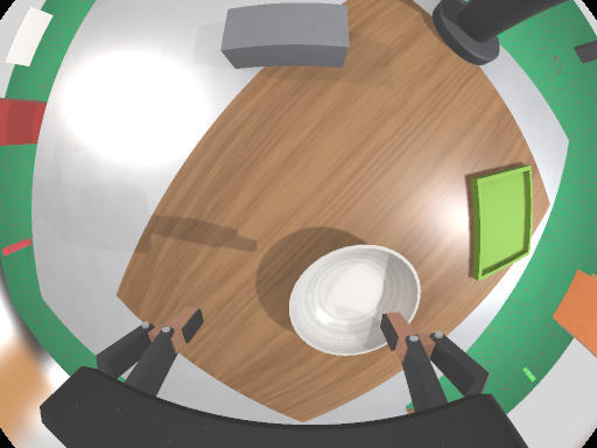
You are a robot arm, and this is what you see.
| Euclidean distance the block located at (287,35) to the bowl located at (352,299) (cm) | 25 |
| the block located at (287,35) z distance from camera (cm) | 13 |
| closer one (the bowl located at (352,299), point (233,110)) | point (233,110) |
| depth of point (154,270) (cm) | 23 |
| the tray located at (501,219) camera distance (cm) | 19 |
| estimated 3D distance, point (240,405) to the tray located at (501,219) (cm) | 47 |
